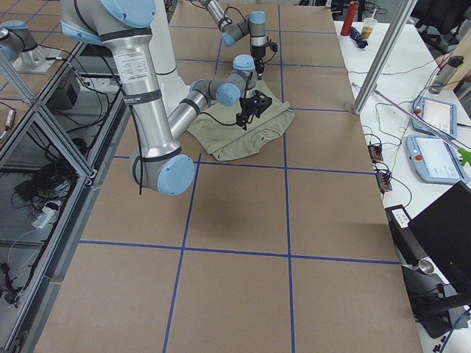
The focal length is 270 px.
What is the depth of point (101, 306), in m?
0.91
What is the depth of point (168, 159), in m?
0.71
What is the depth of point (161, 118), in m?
0.69
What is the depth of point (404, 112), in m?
1.57
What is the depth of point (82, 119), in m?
2.43
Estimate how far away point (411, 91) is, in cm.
170.6
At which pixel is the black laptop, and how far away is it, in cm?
(444, 228), 86.1 cm
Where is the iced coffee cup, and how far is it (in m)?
(369, 24), 2.019 m
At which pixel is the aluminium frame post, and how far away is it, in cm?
(403, 11), 101.6 cm
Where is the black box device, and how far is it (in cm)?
(67, 94), 243.0 cm
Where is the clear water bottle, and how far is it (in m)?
(446, 71), 1.643 m
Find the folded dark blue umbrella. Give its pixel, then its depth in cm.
(355, 34), 202.5 cm
